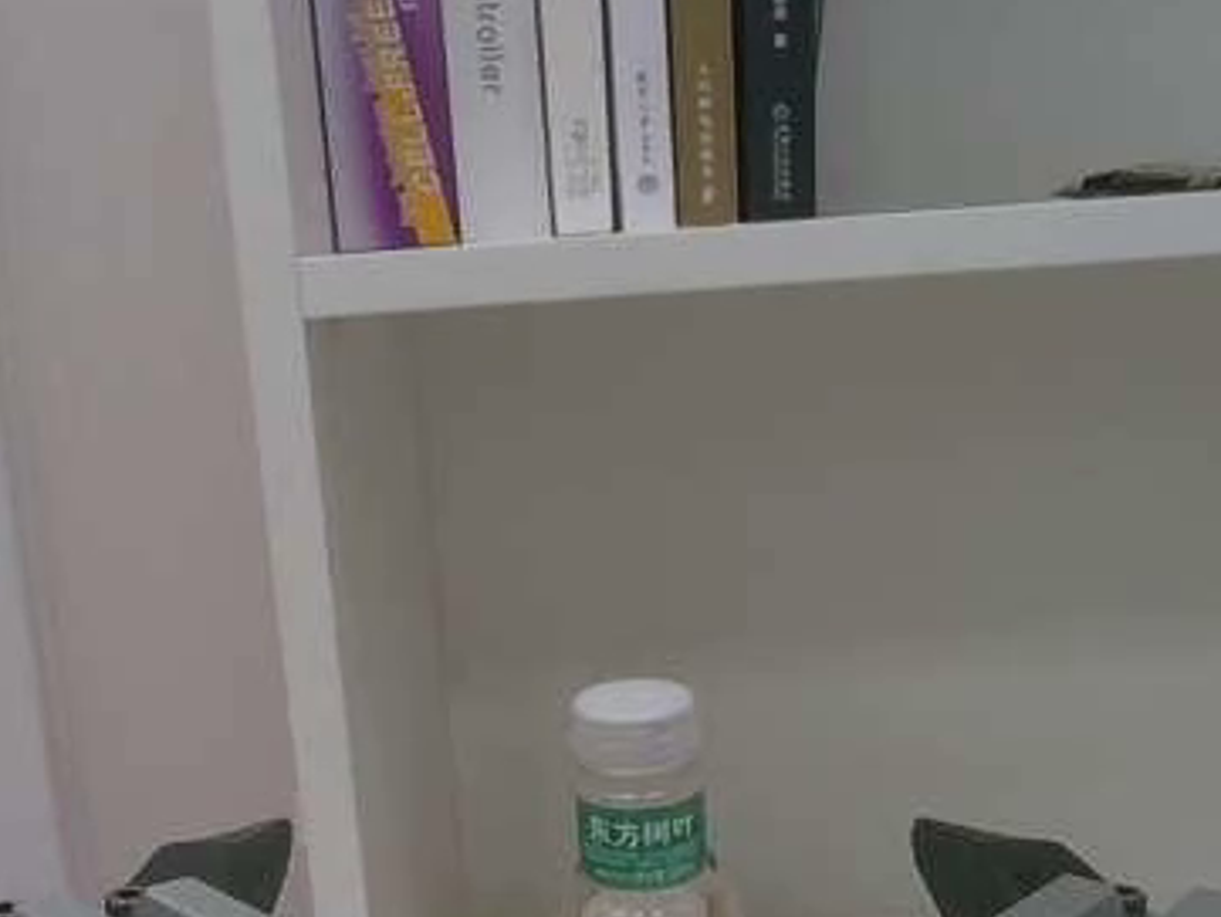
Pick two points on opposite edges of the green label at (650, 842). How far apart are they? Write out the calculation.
Physical span: about 3.9 cm
Endpoints: (579, 846), (704, 839)
Apparent span = sqrt((704 - 579)^2 + (846 - 839)^2) = 125 px
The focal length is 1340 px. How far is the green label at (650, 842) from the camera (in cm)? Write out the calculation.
Distance from the camera = focal length * physical span / apparent span = 1340 * 3.9 / 125 = 41.8 cm
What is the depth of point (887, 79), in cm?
60.2
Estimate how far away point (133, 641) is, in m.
0.684
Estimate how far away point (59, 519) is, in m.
0.673
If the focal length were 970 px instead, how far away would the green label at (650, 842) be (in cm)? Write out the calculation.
Distance from the camera = focal length * physical span / apparent span = 970 * 3.9 / 125 = 30.3 cm
